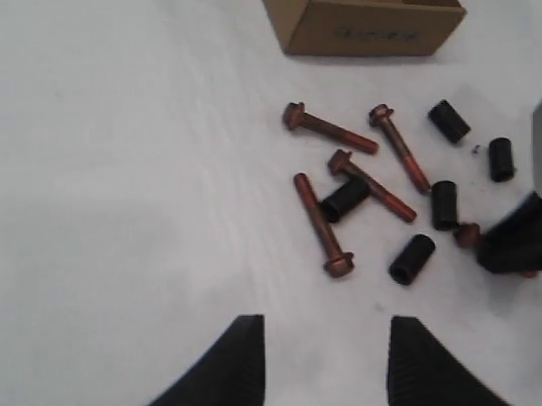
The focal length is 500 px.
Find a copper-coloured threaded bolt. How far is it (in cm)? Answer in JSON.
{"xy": [380, 115], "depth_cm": 38.2}
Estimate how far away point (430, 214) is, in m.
0.380
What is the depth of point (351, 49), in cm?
40.9
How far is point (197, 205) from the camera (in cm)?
30.9
